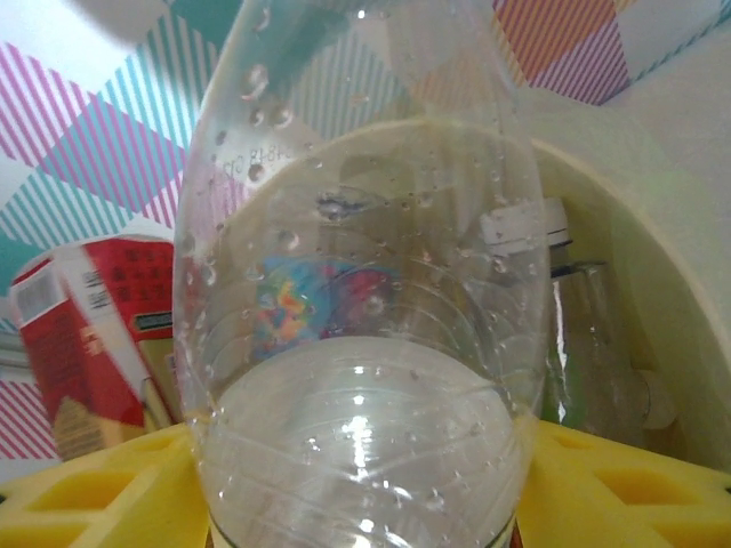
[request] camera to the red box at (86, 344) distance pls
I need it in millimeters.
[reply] ~175 millimeters.
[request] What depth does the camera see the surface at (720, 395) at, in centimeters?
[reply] ~11.0 centimeters.
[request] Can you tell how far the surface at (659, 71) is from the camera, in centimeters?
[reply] ~43.7 centimeters.
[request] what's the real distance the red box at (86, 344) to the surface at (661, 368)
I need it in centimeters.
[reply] ~20.4 centimeters.
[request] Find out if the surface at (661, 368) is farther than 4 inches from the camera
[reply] Yes.
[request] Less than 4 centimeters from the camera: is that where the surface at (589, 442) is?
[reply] No.
